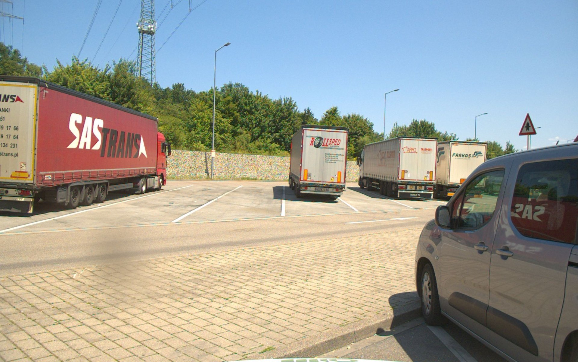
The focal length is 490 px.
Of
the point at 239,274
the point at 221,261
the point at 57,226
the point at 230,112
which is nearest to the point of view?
the point at 239,274

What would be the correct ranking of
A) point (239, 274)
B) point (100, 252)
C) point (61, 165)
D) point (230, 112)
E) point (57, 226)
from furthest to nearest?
1. point (230, 112)
2. point (61, 165)
3. point (57, 226)
4. point (100, 252)
5. point (239, 274)

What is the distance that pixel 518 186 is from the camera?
369 cm

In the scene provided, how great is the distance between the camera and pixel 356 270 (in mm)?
7514

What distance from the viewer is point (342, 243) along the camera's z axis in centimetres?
1021

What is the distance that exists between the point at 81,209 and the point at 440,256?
15.8m

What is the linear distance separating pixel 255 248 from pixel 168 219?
25.7 ft

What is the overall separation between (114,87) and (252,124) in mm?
17319

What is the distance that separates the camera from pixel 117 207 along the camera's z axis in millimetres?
18929

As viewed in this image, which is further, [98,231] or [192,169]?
[192,169]

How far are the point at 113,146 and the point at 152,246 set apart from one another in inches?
486

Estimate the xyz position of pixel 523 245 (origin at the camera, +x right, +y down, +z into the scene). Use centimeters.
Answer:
(162, 45, 342)

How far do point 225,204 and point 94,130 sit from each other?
6.36 metres

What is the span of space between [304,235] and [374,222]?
16.1 feet

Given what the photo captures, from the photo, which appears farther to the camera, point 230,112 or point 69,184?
point 230,112

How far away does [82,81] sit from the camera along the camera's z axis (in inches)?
1635

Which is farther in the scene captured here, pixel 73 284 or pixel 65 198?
pixel 65 198

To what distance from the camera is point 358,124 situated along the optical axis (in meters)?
71.8

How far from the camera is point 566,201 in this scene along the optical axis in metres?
3.08

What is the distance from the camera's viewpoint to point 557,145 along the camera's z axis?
11.1 feet

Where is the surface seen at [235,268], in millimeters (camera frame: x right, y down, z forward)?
(-863, 1284, 7225)

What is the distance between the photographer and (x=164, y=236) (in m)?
11.9

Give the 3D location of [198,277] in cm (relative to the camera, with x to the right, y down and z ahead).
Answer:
(-128, 128, 656)
